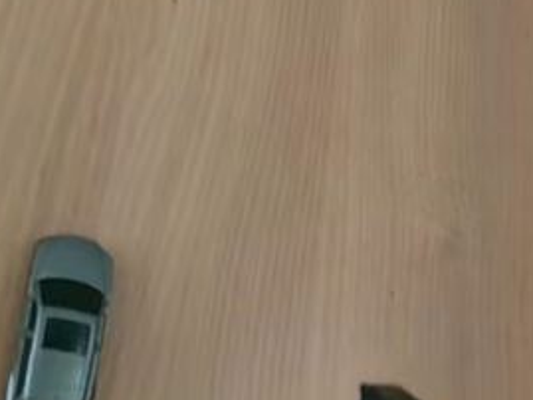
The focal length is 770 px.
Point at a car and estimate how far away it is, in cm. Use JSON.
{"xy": [50, 395], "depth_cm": 22.3}
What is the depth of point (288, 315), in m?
0.284
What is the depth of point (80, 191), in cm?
27.2
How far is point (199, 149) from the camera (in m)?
0.294
